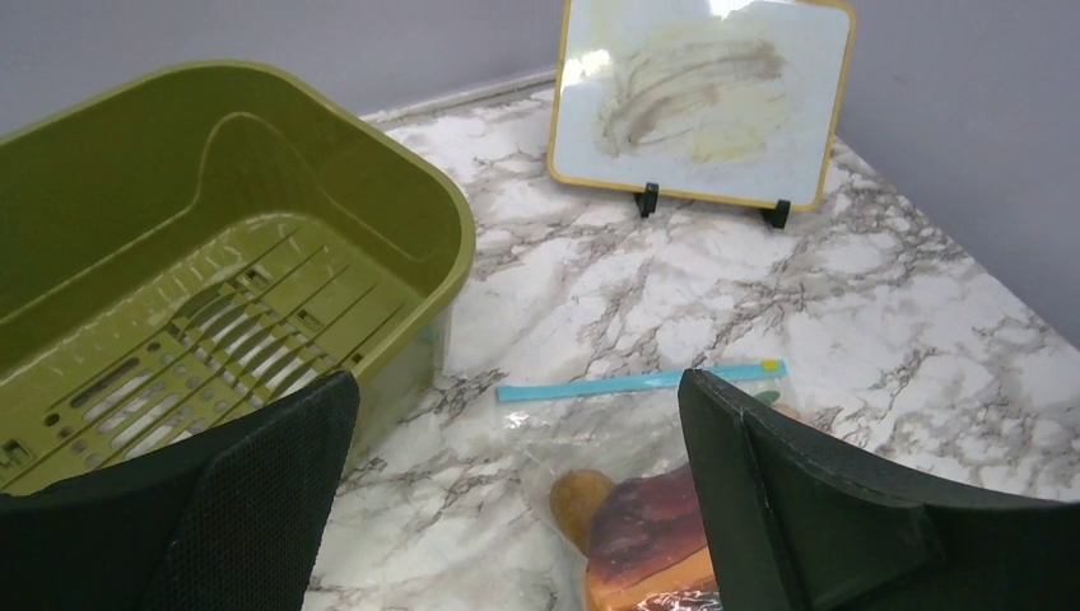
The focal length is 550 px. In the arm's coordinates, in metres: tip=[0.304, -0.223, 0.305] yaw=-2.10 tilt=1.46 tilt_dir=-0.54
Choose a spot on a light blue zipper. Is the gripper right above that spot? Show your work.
Light blue zipper: pixel (771, 369)
Going straight down, the gripper lands at: (478, 563)
Offset right in the image ≈ 0.258 m
Offset up in the image ≈ 0.168 m
Image right, in the arm's axes = (cos(yaw), sin(yaw)) = (cos(-2.10), sin(-2.10)) = (-0.505, -0.863)
Image up, in the arm's axes = (-sin(yaw), cos(yaw)) = (0.863, -0.505)
Move = offset right · image right + offset up · image up = 0.258 · (-0.505, -0.863) + 0.168 · (0.863, -0.505) = (0.015, -0.307) m
Goal = tip + move = (0.304, -0.223) + (0.015, -0.307) = (0.319, -0.530) m
Length of the move = √(0.015² + (-0.307)²) = 0.307 m
Lined up (within 0.02 m)? 0.307 ≥ 0.02, so no
